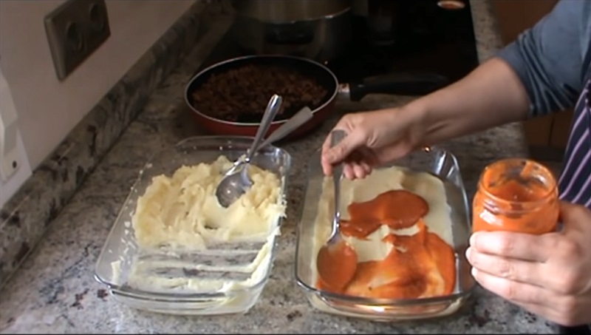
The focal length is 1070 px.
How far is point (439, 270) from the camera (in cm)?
122.4
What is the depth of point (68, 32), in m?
1.39
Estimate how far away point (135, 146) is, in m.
1.52
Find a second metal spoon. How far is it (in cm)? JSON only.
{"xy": [239, 167], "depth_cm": 139.1}
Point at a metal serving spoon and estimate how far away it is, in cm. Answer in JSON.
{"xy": [335, 245], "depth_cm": 126.6}
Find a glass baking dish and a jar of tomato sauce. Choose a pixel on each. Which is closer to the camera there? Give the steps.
Glass baking dish: at (193, 260), depth: about 126.6 cm
Jar of tomato sauce: at (516, 198), depth: about 109.0 cm
Comparison: 109.0 < 126.6
Closer to the camera: jar of tomato sauce
